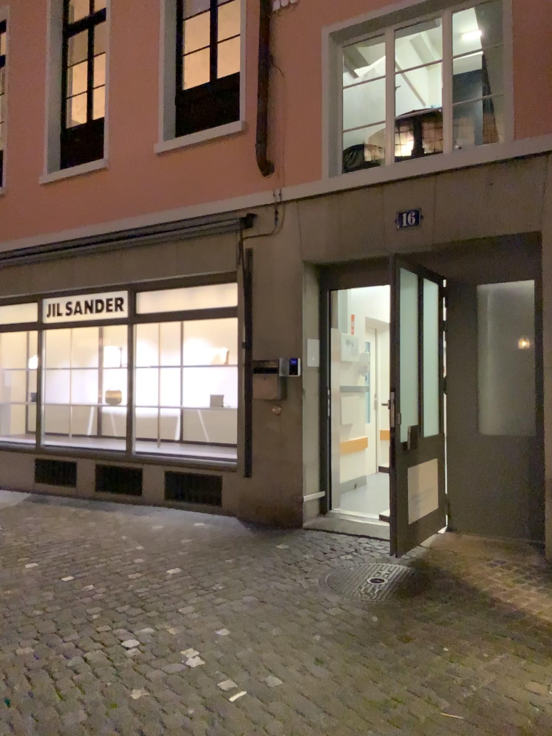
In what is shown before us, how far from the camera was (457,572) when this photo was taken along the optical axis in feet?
13.7

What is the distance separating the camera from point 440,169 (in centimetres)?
492

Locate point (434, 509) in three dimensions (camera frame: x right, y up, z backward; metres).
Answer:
(1.26, -1.17, -4.84)

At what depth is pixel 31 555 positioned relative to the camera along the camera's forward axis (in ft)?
15.5

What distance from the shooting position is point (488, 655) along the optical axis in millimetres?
2926

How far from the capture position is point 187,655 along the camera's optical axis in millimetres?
3004

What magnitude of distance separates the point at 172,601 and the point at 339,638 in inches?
43.2

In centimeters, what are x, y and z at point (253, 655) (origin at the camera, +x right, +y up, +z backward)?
(-11, -144, -300)

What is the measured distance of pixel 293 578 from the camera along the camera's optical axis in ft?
13.4

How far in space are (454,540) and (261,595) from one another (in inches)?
75.3

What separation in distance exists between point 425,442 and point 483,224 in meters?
1.72

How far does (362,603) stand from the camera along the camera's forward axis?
3.62 m

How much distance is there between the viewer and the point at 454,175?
4.87 m

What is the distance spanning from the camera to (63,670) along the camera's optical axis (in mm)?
2887

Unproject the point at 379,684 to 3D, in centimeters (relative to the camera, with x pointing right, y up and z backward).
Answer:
(46, -142, -269)
